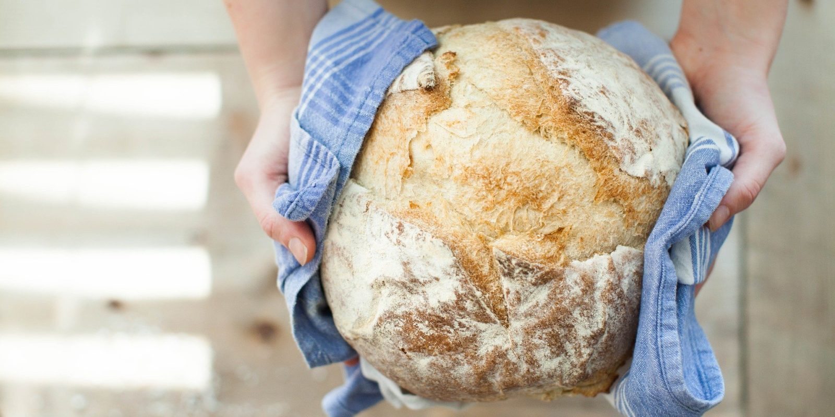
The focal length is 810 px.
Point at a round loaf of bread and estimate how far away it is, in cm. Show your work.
Location: (504, 216)
Edges: (417, 393), (588, 36)
Size in pixels = sqrt((588 - 417)**2 + (393 - 36)**2) = 396 px
Physical size ~ 24.0 cm
Distance = focal length * physical size / size in pixels = 810 * 24.0 / 396 = 49.1 cm
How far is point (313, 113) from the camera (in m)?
0.520
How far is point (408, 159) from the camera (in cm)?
48.9
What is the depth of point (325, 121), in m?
0.512
